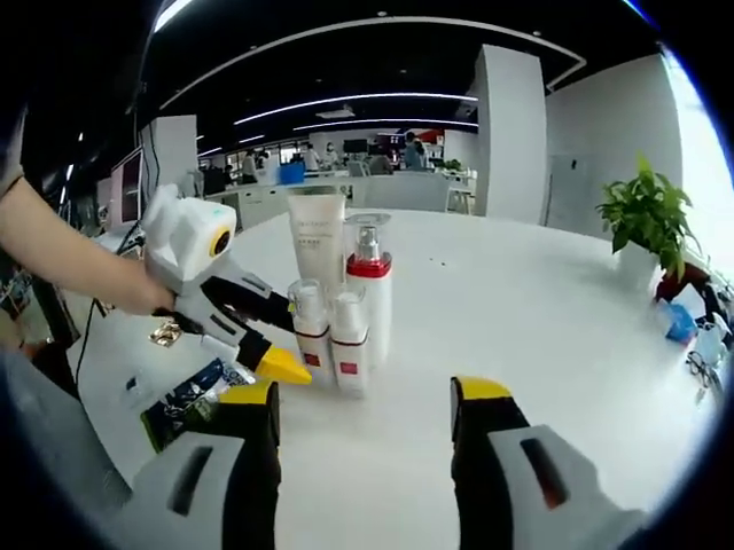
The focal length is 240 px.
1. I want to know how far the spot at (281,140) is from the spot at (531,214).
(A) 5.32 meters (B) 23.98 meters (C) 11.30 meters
A
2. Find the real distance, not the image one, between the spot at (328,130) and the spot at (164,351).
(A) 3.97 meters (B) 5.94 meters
B
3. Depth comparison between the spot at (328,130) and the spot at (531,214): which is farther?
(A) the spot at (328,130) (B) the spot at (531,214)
A
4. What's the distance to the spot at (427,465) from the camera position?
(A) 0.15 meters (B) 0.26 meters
A
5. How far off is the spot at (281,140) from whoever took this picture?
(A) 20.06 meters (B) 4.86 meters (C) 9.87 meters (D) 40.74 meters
B
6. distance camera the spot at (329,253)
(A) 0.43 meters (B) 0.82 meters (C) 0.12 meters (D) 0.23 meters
D
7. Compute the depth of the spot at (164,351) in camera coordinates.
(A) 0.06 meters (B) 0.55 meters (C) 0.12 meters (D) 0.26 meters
D
